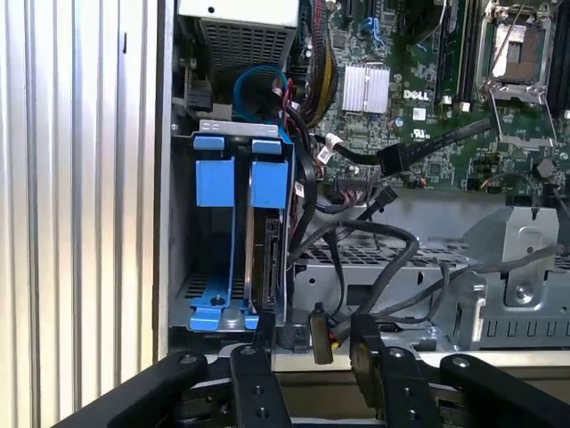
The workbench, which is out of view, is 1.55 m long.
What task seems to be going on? Working inside an open computer
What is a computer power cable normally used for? Supplying electricity to components
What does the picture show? A black robot gripper reaches into an open computer case with a green circuit board, blue plastic brackets and dark cables, next to a ridged pale metal surface.
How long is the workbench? The workbench is 1.55 m long.
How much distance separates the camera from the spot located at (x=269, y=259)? ~0.21 metres
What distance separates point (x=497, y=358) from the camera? ~0.22 metres
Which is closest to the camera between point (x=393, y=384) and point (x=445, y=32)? Point (x=393, y=384)
